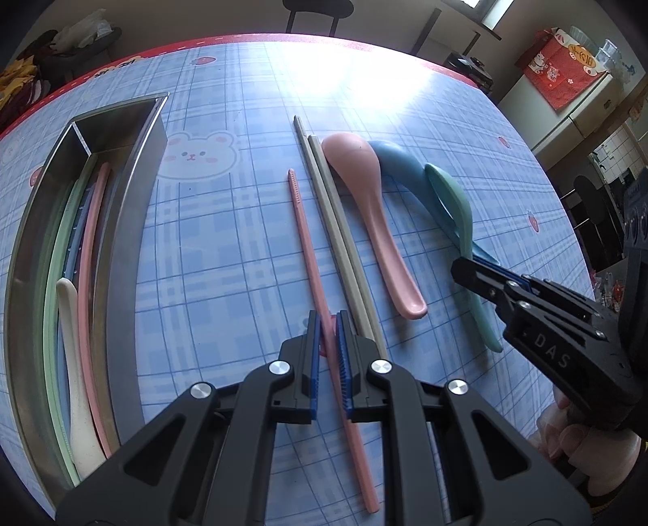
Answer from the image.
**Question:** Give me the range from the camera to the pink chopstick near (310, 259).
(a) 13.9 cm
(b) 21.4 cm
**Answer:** (a)

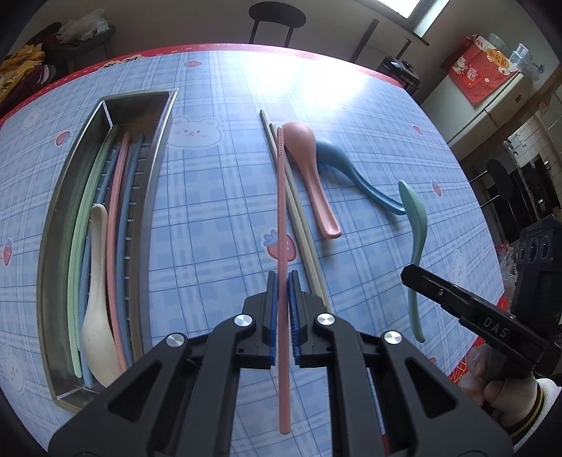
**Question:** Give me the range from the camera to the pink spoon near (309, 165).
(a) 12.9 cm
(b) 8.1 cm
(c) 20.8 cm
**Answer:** (c)

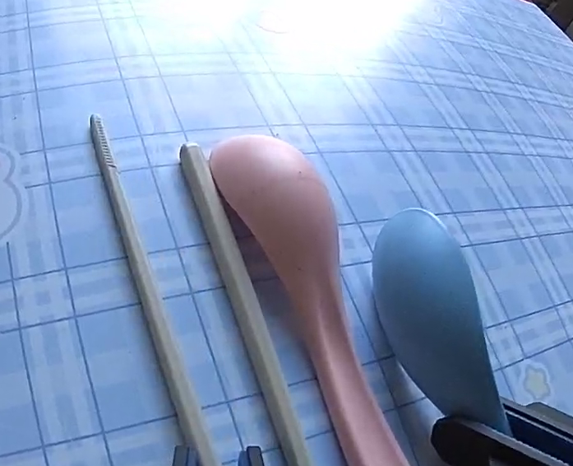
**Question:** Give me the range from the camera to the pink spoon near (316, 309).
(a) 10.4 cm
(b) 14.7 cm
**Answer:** (b)

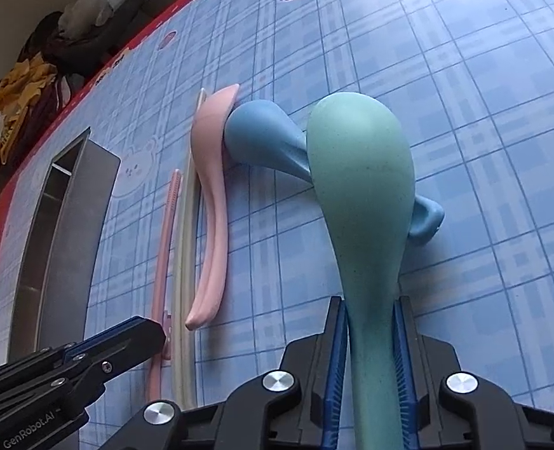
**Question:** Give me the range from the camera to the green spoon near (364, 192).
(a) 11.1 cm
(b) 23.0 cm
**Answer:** (a)

